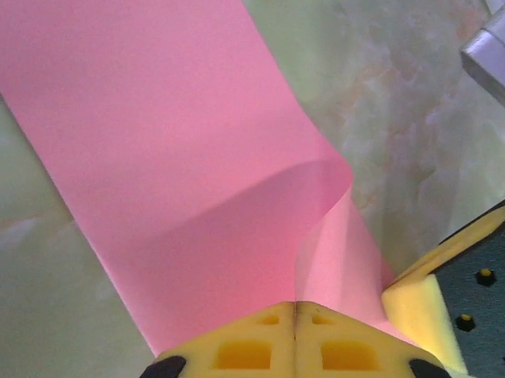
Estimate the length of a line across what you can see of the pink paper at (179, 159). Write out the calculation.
Actual size ≈ 9.8 cm
Edges: (77, 220), (292, 94)
Apparent size = √((292 - 77)² + (220 - 94)²) = 249 px
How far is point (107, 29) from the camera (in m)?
0.125
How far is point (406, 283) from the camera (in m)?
0.137
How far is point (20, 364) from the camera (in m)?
0.093
